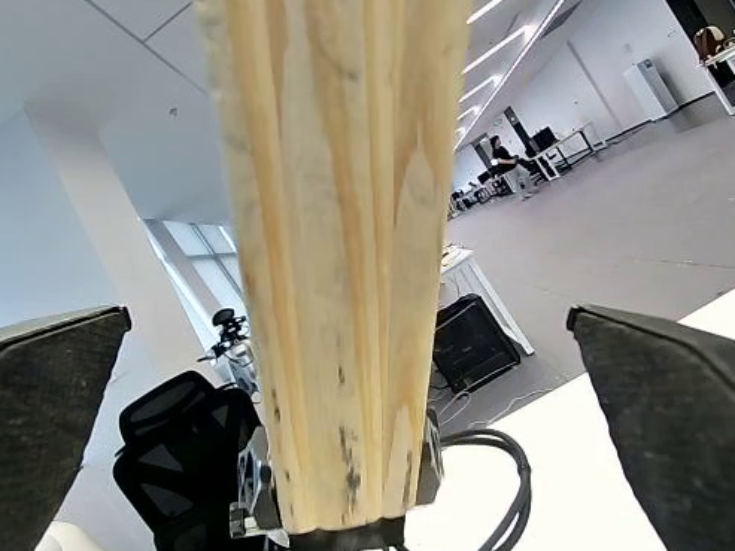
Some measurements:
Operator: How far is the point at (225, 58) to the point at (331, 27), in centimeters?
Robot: 1.7 cm
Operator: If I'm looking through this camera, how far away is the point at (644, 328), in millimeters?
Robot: 76 mm
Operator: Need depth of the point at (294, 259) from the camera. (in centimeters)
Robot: 7.6 cm
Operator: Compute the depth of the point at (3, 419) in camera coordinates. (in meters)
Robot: 0.062 m
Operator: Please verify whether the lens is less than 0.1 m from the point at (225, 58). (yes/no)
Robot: yes
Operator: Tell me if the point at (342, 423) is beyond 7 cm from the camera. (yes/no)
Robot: yes
